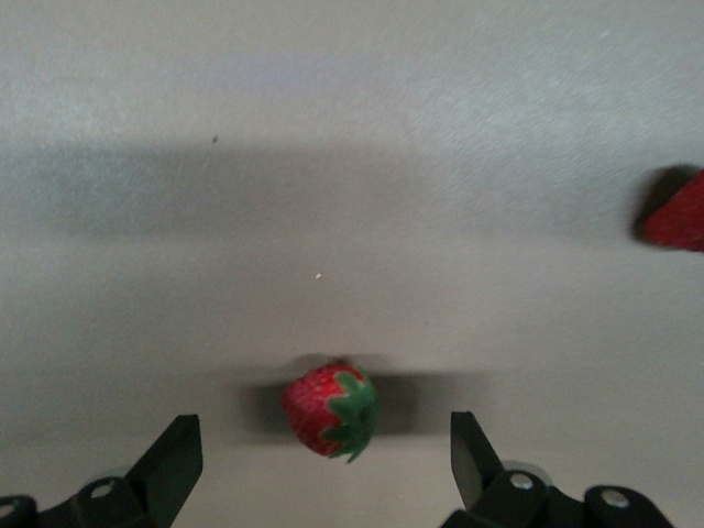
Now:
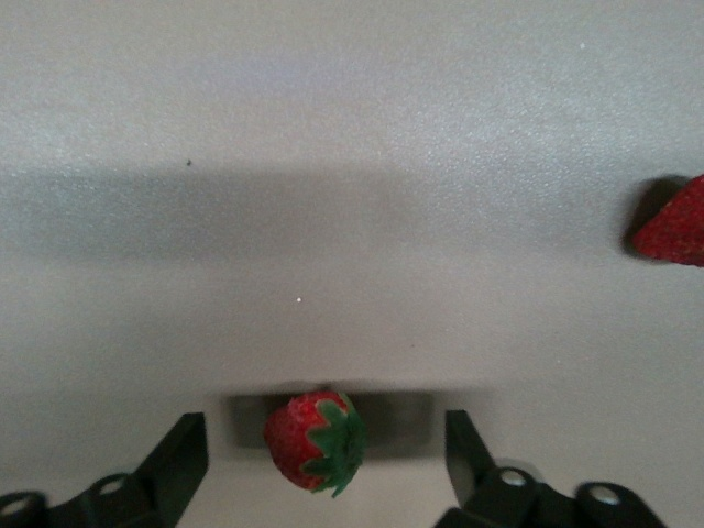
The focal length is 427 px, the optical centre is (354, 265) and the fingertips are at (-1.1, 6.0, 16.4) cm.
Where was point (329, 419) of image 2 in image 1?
[347, 390]
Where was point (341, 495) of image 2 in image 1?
[355, 461]
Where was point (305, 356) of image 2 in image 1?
[322, 331]
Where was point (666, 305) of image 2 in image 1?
[670, 289]
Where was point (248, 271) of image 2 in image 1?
[269, 247]
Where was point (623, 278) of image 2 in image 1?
[631, 263]
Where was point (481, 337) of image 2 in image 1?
[492, 315]
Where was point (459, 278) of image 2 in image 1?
[474, 259]
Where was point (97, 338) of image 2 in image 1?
[119, 309]
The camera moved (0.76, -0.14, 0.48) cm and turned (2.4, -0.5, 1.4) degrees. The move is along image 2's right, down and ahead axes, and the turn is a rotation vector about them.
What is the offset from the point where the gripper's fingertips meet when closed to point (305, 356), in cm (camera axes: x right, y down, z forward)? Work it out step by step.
Match in image 1: (322, 331)
Lens distortion: small
With the camera's turn undone = (322, 331) rotated by (-2.4, 0.5, -1.4) degrees = (327, 350)
Shift in x = 327 - 305 = 22 px
Pixels from centre = 327 - 354 = -27 px
Depth = (focal length * move right - pixels from centre * move ahead) / shift = (427 * 0.76 - (-27) * 0.48) / 22 = (324.52 - (-12.96)) / 22 = 337.48 / 22 = 15.3 cm
Right of the camera = (x - centre x) * depth / focal length = (305 - 354) * 15.3 / 427 = -1.8 cm
Down from the camera = (y - centre y) * depth / focal length = (356 - 265) * 15.3 / 427 = 3.3 cm
From the fingertips = (right, down, depth) - fingertips = (-1.8, 3.3, 15.3) - (-1.1, 6.0, 16.4) = (-0.7, -2.7, -1.1) cm
Between the fingers? no
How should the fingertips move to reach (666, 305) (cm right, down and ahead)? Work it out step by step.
Match in image 1: (670, 289)
Lens distortion: small
With the camera's turn undone = (670, 289) rotated by (-2.4, 0.5, -1.4) degrees = (677, 299)
Shift in x = 677 - 666 = 11 px
Pixels from centre = 677 - 354 = 323 px
Depth = (focal length * move right - pixels from centre * move ahead) / shift = (427 * 0.76 - 323 * 0.48) / 11 = (324.52 - 155.04) / 11 = 169.48 / 11 = 15.4 cm
Right of the camera = (x - centre x) * depth / focal length = (666 - 354) * 15.4 / 427 = 11.3 cm
Down from the camera = (y - centre y) * depth / focal length = (305 - 265) * 15.4 / 427 = 1.4 cm
From the fingertips = (right, down, depth) - fingertips = (11.3, 1.4, 15.4) - (-1.1, 6.0, 16.4) = (12.4, -4.6, -1.0) cm
Between the fingers? no
